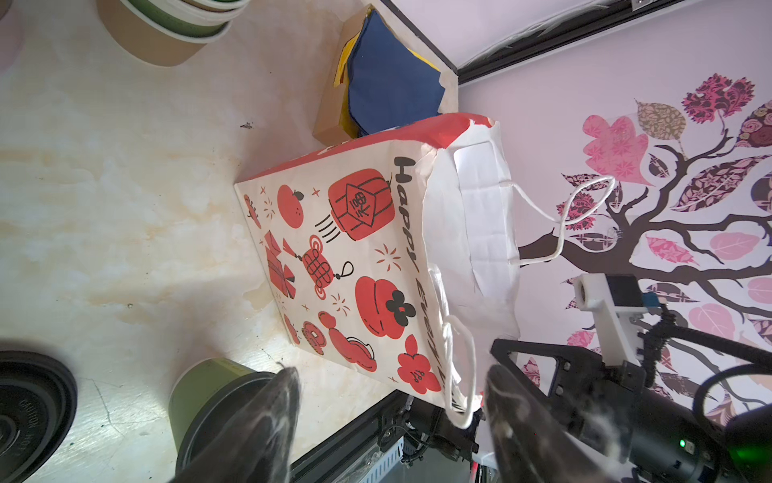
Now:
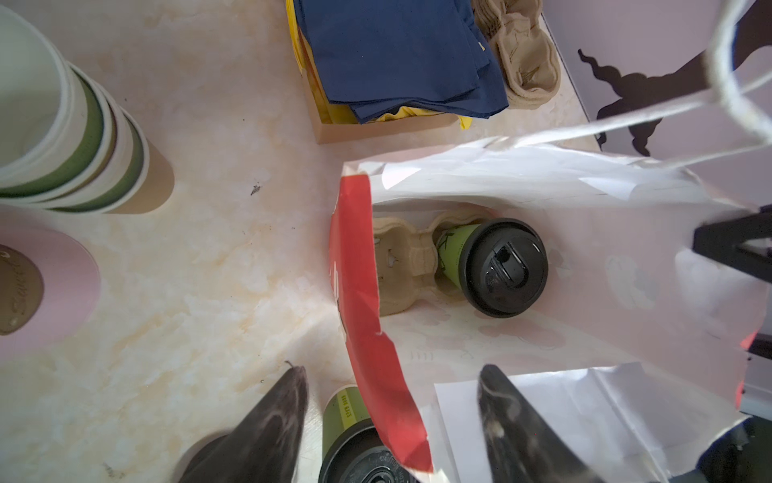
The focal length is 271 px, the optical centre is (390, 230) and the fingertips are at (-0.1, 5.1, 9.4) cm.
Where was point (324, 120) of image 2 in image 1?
[339, 123]
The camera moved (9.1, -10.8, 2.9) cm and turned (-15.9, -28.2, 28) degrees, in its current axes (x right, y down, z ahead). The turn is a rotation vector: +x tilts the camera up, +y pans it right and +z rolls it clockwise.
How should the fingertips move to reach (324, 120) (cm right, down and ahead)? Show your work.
Match in image 1: (339, 123)
Lens distortion: small
With the camera's turn undone = (339, 123) rotated by (15.9, 28.2, -28) degrees = (401, 38)
Shift in y = 38 − 120 = -82 px
Pixels from centre = 38 − 230 = -192 px
Depth = (focal length × move down − pixels from centre × move ahead) ÷ shift = (271 × (-10.8) − (-192) × 2.9) ÷ (-82) = (-2926.8 − (-556.8)) ÷ (-82) = -2370 ÷ (-82) = 28.9 cm
Right of the camera ≈ -7.1 cm
Down from the camera ≈ -11.0 cm
From the fingertips = (right, down, depth) − fingertips = (-7.1, -11.0, 28.9) − (-0.1, 5.1, 9.4) = (-7.0, -16.1, 19.5) cm
Between the fingers? no
